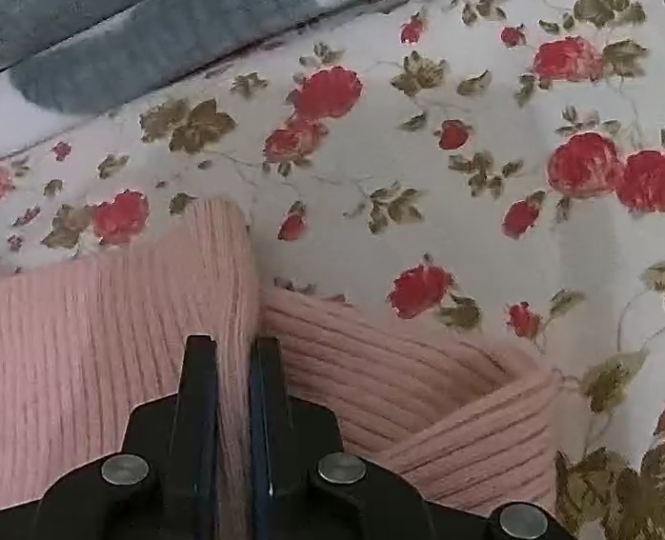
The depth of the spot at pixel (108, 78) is 18.8cm.
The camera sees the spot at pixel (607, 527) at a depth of 9.0cm.
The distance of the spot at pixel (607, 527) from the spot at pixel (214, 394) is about 7.6cm.
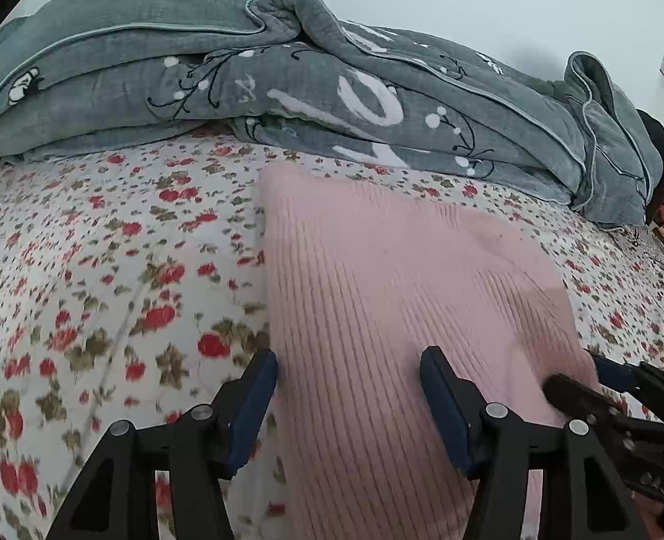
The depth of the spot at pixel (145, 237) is 21.3cm.
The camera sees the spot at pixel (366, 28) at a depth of 39.3cm.
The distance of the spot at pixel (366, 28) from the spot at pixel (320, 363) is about 54.3cm.
